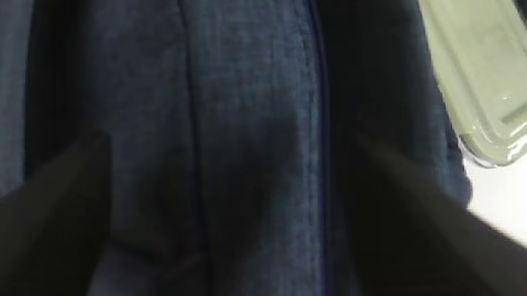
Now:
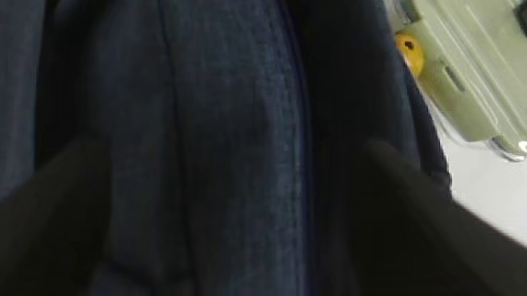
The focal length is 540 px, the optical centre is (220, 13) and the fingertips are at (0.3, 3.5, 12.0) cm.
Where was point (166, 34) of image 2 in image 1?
out of view
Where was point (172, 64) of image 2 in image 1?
[184, 15]
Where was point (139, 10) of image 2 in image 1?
out of view
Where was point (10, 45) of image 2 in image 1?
out of view
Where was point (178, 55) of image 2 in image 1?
[191, 6]
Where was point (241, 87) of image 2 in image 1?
[259, 44]
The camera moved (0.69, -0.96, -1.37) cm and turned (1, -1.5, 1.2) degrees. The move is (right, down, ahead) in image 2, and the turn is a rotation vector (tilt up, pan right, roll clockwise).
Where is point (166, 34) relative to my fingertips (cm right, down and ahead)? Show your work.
In image 1: out of view, so can't triangulate
Depth ≈ 13.4 cm
Right of the camera = (x - centre x) * depth / focal length = (166 - 220) * 13.4 / 540 = -1.3 cm
Down from the camera = (y - centre y) * depth / focal length = (34 - 13) * 13.4 / 540 = 0.5 cm
From the fingertips = (right, down, depth) - fingertips = (-1.3, 0.5, 13.4) - (0.3, 3.5, 12.0) = (-1.6, -3.0, 1.4) cm
Is that point where the fingertips would close? no
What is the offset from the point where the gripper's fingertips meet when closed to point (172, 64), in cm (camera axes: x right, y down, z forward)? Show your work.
In image 1: (184, 15)
Lens distortion: small
Corrected for the turn = (184, 15) rotated by (-1, 1.5, -1.2) degrees = (198, 25)
Disparity in y = 25 - 64 = -39 px
Pixels from centre = 25 - 13 = 12 px
Depth = (focal length * move down - pixels from centre * move ahead) / disparity = (540 * (-0.96) - 12 * (-1.37)) / (-39) = (-518.4 - (-16.44)) / (-39) = -501.96 / (-39) = 12.9 cm
Right of the camera = (x - centre x) * depth / focal length = (172 - 220) * 12.9 / 540 = -1.1 cm
Down from the camera = (y - centre y) * depth / focal length = (64 - 13) * 12.9 / 540 = 1.2 cm
From the fingertips = (right, down, depth) - fingertips = (-1.1, 1.2, 12.9) - (0.3, 3.5, 12.0) = (-1.4, -2.3, 0.9) cm
Is that point where the fingertips would close? no
